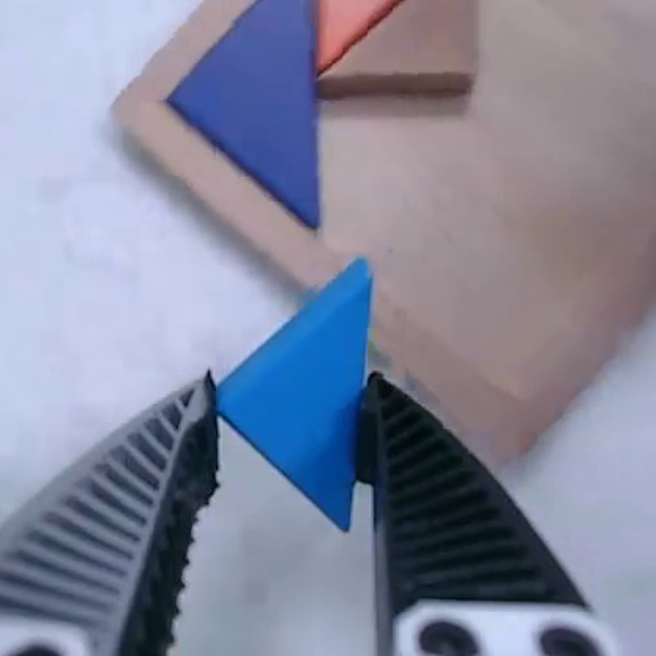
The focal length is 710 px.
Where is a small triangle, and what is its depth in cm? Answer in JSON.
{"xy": [306, 374], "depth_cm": 11.7}
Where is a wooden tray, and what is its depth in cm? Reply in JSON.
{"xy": [551, 167], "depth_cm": 15.5}
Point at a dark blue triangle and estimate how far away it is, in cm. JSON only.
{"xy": [267, 95], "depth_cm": 16.2}
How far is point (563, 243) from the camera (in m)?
0.153
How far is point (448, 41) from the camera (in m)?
0.160
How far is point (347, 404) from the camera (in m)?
0.120
